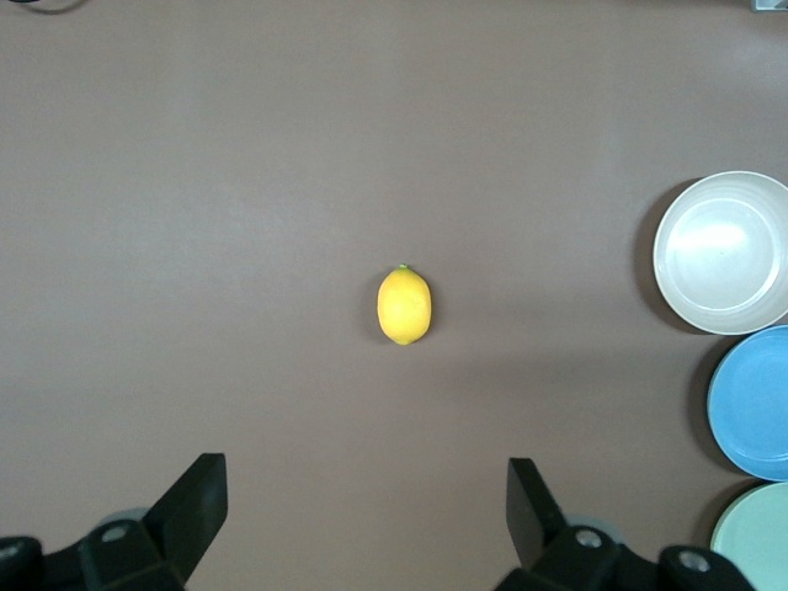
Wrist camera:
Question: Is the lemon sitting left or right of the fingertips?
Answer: Right.

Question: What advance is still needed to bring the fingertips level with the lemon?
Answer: 382 mm.

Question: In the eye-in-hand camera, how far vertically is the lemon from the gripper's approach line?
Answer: 36 mm up.

